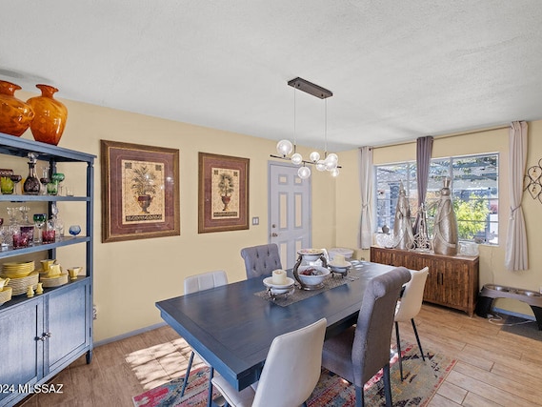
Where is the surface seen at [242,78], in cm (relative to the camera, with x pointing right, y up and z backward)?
(-23, 101, -218)

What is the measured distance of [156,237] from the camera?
3.27 metres

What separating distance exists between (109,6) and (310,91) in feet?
4.88

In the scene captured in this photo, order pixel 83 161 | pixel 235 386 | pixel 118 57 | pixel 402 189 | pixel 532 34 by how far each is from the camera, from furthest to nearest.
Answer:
pixel 402 189 > pixel 83 161 > pixel 118 57 > pixel 532 34 > pixel 235 386

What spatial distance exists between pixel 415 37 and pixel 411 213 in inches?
126

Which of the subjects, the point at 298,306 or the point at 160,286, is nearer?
the point at 298,306

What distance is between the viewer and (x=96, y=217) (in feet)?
9.48

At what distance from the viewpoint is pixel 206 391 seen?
7.02 ft

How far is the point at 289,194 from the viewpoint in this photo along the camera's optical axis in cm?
470

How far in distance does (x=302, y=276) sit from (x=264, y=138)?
272cm

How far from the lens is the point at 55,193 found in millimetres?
2350

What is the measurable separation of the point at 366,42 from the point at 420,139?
2.98 m

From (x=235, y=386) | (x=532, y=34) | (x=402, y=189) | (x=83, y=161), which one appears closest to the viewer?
(x=235, y=386)

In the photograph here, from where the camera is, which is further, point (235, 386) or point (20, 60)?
point (20, 60)

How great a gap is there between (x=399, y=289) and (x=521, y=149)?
9.86 feet

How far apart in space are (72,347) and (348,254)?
158 inches

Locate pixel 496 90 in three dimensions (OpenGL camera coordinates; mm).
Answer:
(2003, 1005, -2287)

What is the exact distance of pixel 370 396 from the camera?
6.67ft

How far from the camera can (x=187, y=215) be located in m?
3.52

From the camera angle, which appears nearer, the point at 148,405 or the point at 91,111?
the point at 148,405

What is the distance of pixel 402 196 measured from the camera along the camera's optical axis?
411 centimetres

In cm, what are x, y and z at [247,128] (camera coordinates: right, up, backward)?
(-32, 103, -370)

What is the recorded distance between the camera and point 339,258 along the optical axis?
8.68 feet
